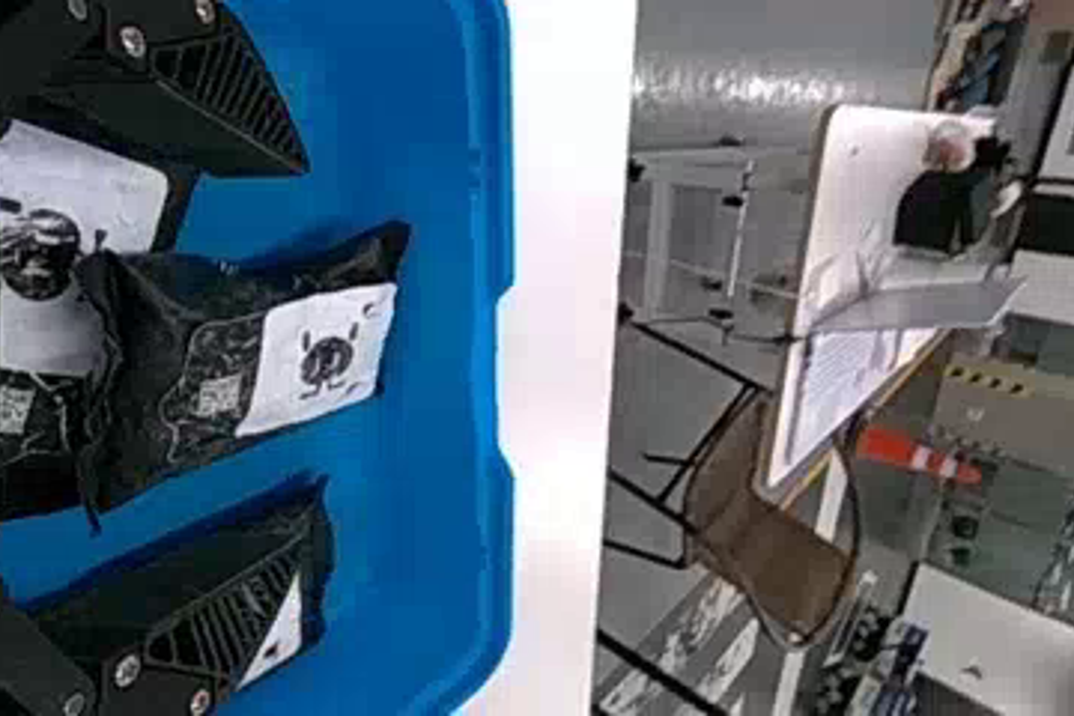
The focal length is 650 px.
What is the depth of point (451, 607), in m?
0.328
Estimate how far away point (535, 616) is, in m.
0.499
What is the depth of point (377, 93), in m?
0.249
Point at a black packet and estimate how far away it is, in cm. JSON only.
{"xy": [243, 344], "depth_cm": 19.9}
